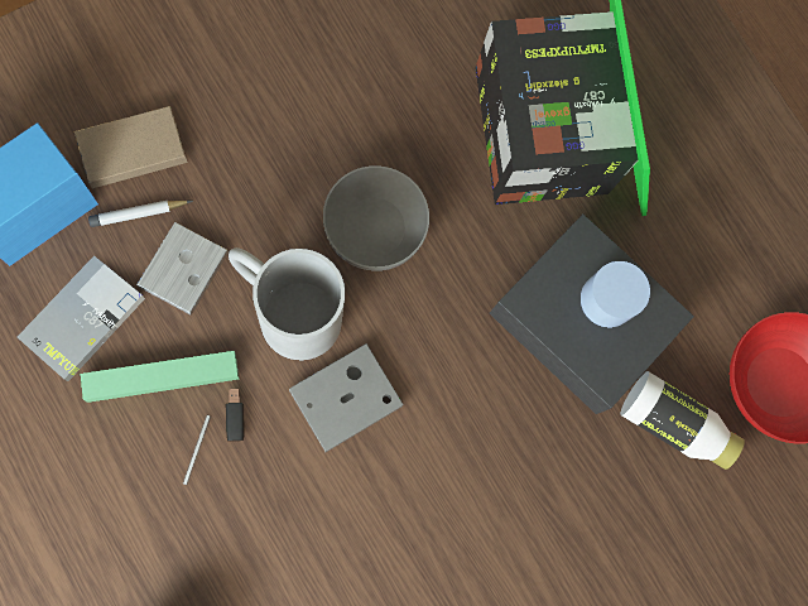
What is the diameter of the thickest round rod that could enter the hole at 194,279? Approximately 0.010 m.
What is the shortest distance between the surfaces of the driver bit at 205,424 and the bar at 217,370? Approximately 0.026 m.
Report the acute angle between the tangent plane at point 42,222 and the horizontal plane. Approximately 90°.
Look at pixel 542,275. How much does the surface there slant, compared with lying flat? Approximately 0°.
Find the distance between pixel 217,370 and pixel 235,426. Approximately 0.048 m.
